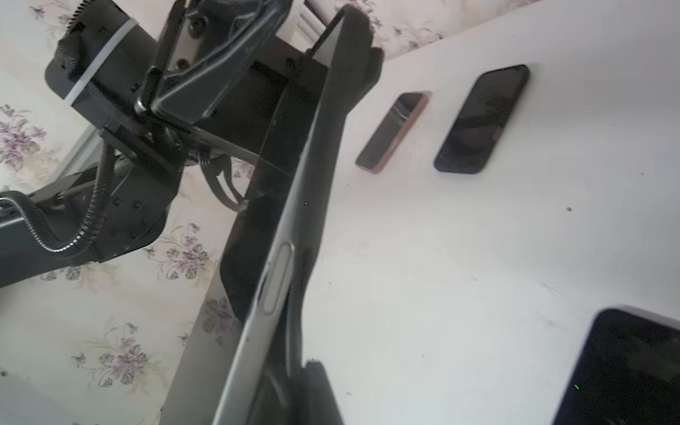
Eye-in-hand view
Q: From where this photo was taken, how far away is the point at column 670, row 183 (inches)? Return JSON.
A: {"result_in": 12.5}
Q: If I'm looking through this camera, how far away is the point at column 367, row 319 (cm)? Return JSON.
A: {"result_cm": 46.5}
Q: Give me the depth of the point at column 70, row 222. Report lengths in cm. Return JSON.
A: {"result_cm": 24.8}
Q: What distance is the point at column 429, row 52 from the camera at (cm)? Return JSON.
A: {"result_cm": 69.1}
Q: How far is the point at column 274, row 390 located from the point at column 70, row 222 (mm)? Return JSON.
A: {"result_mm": 247}
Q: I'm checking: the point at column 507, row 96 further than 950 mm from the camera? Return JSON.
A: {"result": false}
